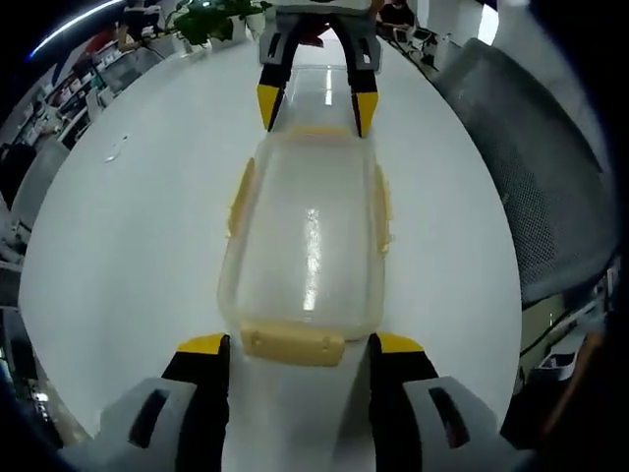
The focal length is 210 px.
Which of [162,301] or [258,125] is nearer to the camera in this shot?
[162,301]

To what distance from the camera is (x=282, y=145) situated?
0.191 m

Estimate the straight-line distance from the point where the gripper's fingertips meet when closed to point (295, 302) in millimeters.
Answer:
14

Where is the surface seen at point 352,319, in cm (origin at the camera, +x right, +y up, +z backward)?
(2.8, -5.2, -12.7)

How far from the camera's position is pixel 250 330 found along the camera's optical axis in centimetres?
11.1

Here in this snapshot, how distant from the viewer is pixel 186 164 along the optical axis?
0.188 m

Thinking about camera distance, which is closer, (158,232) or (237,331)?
(237,331)

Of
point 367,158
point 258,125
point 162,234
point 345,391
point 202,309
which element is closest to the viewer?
point 345,391

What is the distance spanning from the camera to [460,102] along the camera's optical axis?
264 mm

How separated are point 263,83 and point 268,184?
9.9cm

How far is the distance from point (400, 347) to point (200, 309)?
0.430ft

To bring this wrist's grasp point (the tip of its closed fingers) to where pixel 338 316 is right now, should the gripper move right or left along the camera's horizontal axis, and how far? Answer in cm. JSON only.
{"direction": "right", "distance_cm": 2.1}

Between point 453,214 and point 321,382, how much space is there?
0.576 feet

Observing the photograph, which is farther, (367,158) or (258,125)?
(258,125)

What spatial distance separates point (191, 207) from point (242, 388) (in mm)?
152

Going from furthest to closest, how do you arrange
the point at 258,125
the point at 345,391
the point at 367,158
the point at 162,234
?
the point at 258,125 → the point at 367,158 → the point at 162,234 → the point at 345,391

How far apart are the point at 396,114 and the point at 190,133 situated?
27.0cm

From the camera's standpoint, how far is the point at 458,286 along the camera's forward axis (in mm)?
133

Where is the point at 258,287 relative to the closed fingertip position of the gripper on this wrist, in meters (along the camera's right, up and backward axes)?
(-0.032, 0.018, -0.012)

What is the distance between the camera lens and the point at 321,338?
0.357 ft

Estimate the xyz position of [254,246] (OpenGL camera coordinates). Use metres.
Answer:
(-0.040, -0.005, -0.148)

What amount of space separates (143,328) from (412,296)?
213 millimetres

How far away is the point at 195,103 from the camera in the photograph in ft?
0.824

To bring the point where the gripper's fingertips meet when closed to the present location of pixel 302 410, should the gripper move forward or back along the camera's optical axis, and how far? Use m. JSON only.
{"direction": "back", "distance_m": 0.023}

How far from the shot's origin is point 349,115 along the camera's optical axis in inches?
8.41

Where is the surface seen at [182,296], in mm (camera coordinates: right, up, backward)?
(-96, -43, -132)

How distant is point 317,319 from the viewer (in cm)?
12.7
